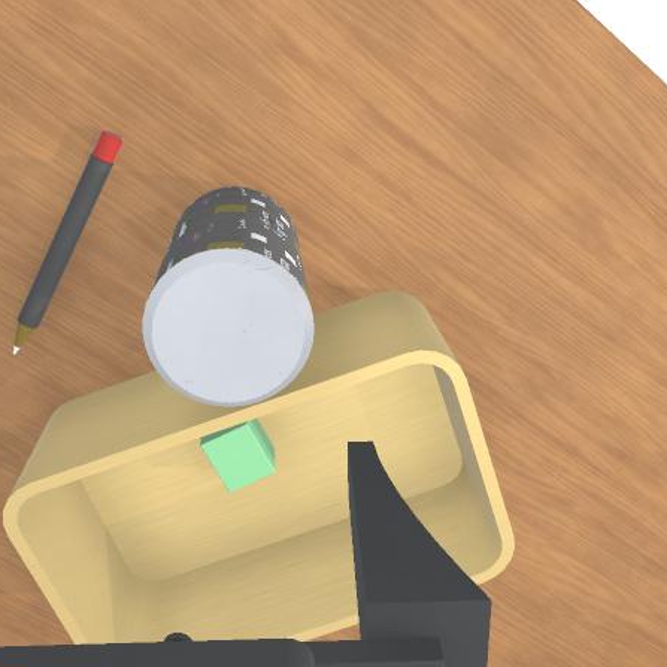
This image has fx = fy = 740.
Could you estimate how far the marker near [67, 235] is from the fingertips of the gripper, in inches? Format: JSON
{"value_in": 8.7}
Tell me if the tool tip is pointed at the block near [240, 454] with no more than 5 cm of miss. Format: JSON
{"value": false}
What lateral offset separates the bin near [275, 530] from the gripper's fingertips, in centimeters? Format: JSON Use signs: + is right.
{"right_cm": 1.8}
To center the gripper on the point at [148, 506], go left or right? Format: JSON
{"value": "left"}
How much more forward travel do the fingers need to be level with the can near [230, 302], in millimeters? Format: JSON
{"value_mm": 99}
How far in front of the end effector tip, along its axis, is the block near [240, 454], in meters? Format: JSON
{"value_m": 0.194}
